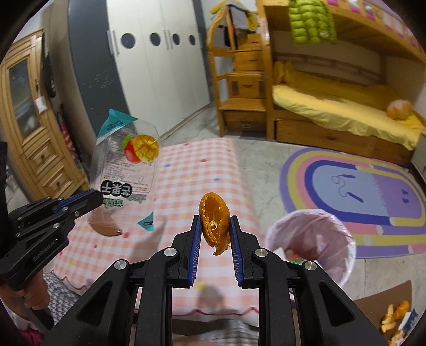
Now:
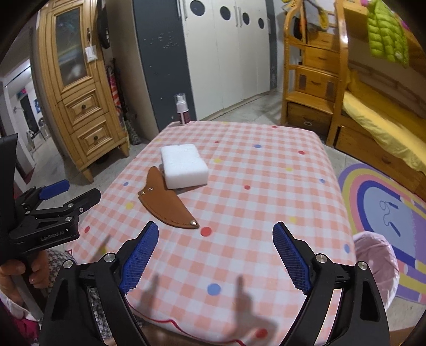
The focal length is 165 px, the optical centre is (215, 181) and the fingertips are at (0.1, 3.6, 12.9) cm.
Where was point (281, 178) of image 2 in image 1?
[180, 187]
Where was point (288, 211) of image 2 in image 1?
[180, 210]
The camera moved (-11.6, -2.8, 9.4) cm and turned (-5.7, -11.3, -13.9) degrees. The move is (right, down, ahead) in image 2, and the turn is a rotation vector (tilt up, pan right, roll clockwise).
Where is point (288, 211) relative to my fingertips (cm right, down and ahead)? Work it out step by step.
In image 1: (180, 210)
Lens distortion: too large to triangulate
Estimated depth ≈ 21.6 cm
Right of the camera ≈ 10.5 cm
Down from the camera ≈ 4.3 cm
From the fingertips = (right, down, depth) - fingertips = (10.5, 4.3, 21.6) - (0.1, 3.6, 12.9) = (10.4, 0.7, 8.7) cm
Is that point where the fingertips would close? no
